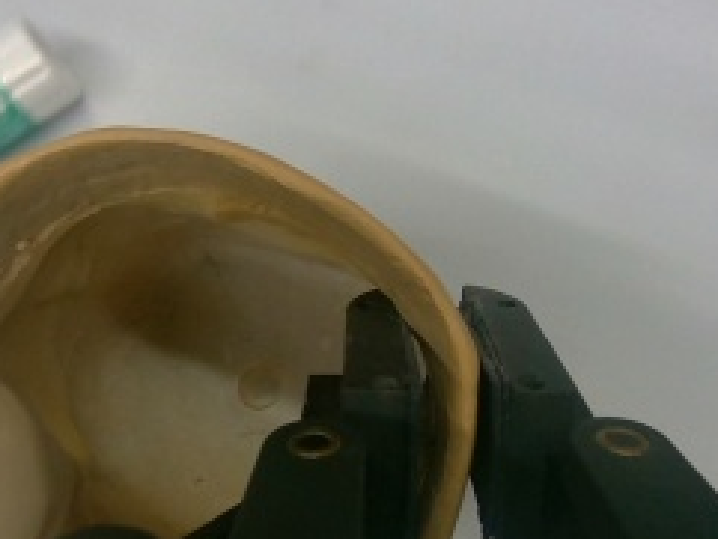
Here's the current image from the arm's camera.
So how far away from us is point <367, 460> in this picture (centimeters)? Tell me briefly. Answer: From the lens, point <367, 460> is about 7.6 centimeters away.
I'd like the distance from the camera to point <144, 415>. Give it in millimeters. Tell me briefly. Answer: Looking through the camera, point <144, 415> is about 141 millimeters away.
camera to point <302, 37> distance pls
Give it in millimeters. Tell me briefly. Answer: Along the camera's viewing axis, point <302, 37> is 193 millimeters out.
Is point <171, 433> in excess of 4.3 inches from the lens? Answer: yes
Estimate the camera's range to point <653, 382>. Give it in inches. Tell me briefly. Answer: Point <653, 382> lies at roughly 6.3 inches from the camera.
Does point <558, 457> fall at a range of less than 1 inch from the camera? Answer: no
